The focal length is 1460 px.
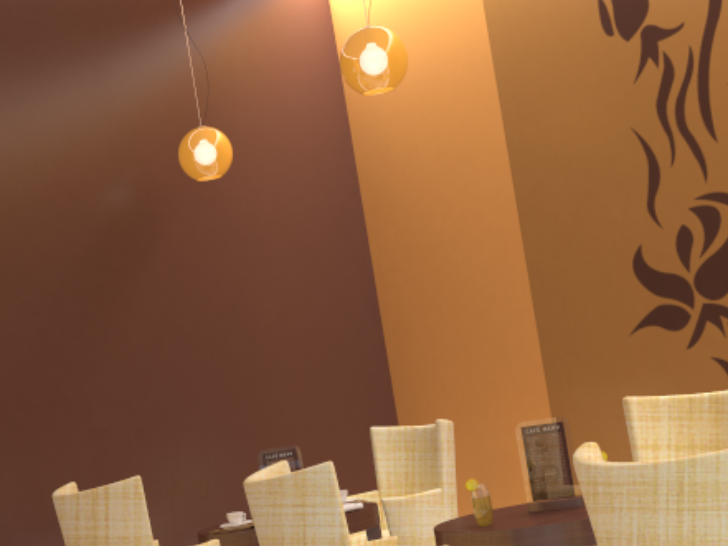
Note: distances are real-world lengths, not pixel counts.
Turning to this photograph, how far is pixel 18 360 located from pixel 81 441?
568 millimetres

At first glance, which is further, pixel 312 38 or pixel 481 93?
pixel 312 38

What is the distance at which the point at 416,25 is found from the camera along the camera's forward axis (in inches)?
335

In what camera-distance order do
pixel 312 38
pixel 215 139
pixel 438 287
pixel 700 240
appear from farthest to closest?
pixel 312 38 → pixel 438 287 → pixel 215 139 → pixel 700 240

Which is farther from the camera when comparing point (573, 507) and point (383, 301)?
point (383, 301)

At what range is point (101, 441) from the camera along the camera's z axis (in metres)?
7.99

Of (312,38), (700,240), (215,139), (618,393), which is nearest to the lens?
(700,240)

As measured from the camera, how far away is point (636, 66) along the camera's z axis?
701cm

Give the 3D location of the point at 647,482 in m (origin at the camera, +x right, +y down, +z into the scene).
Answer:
(0.59, 0.44, 3.06)

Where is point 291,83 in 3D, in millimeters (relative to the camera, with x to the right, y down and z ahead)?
(-449, -1155, 9049)

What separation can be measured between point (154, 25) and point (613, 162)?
2.95 meters

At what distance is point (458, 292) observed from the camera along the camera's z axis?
8.40m

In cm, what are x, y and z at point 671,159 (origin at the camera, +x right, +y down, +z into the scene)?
(140, -51, 686)

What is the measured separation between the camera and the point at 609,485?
3.16 m

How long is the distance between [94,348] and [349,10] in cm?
266

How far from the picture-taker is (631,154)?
7087 millimetres

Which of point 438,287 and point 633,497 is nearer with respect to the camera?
point 633,497

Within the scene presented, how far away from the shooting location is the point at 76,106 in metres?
8.24

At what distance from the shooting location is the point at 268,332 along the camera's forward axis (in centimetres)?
870

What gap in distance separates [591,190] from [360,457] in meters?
2.45

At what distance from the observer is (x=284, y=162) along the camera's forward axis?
894cm

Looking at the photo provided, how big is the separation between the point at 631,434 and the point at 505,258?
6.47 ft

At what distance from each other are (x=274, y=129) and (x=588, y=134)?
2.30m
